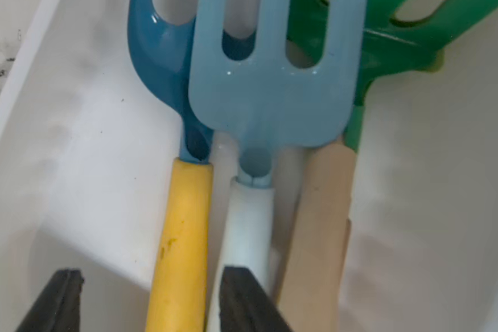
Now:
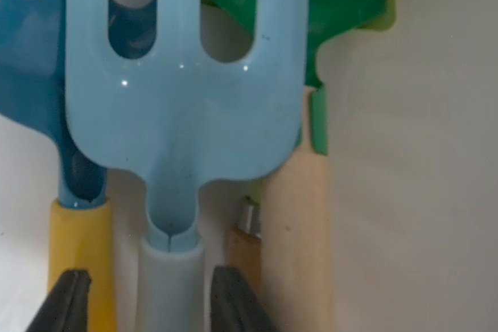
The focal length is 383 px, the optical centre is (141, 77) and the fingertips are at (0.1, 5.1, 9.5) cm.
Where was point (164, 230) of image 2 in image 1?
[248, 173]
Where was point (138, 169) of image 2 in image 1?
[234, 132]
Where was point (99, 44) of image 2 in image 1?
[215, 46]
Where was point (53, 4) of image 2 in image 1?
[187, 30]
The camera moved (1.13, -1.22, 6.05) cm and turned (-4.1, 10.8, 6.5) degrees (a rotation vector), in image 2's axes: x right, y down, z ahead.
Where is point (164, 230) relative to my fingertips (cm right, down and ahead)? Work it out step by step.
Same point in image 1: (248, 173)
Lens distortion: small
Without the rotation = (248, 173) rotated by (4.1, -10.8, -6.5) degrees = (180, 133)
Shift in y = 133 - 230 = -97 px
Pixels from centre = 133 - 77 = 56 px
Depth = (focal length * move down - pixels from centre * move ahead) / shift = (383 * (-1.22) - 56 * 6.05) / (-97) = (-467.26 - 338.8) / (-97) = -806.06 / (-97) = 8.3 cm
Right of the camera: about 0.5 cm
Down from the camera: about 3.1 cm
Offset = (right, down, depth) - fingertips = (0.5, 3.1, 8.3) - (0.1, 5.1, 9.5) = (0.4, -2.0, -1.2) cm
Between the fingers? no
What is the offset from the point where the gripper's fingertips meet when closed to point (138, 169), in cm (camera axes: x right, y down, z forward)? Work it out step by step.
Same point in image 1: (234, 132)
Lens distortion: small
Without the rotation = (234, 132) rotated by (4.1, -10.8, -6.5) degrees = (164, 97)
Shift in y = 97 - 169 = -72 px
Pixels from centre = 97 - 77 = 20 px
Depth = (focal length * move down - pixels from centre * move ahead) / shift = (383 * (-1.22) - 20 * 6.05) / (-72) = (-467.26 - 121) / (-72) = -588.26 / (-72) = 8.2 cm
Right of the camera: about -0.1 cm
Down from the camera: about 1.8 cm
Offset = (right, down, depth) - fingertips = (-0.1, 1.8, 8.2) - (0.1, 5.1, 9.5) = (-0.2, -3.3, -1.3) cm
Between the fingers? no
